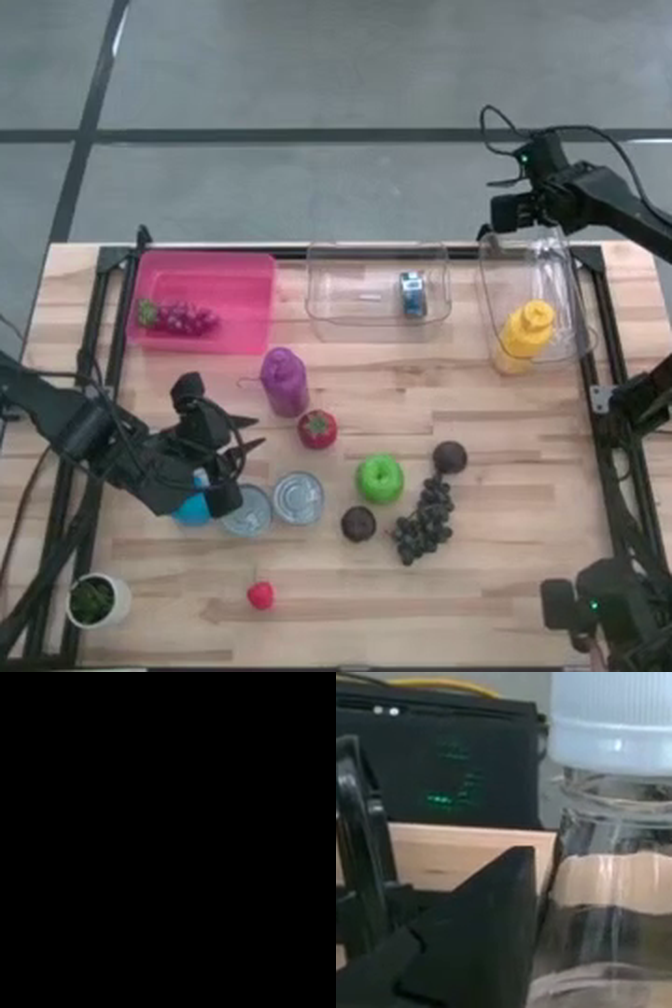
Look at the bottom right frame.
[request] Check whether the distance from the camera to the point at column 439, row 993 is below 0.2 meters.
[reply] Yes.
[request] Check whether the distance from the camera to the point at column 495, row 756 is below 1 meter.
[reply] Yes.
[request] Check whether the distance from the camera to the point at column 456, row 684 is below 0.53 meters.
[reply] No.
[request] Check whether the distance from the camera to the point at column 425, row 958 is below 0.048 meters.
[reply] No.
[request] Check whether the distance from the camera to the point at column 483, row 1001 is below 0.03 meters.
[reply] No.
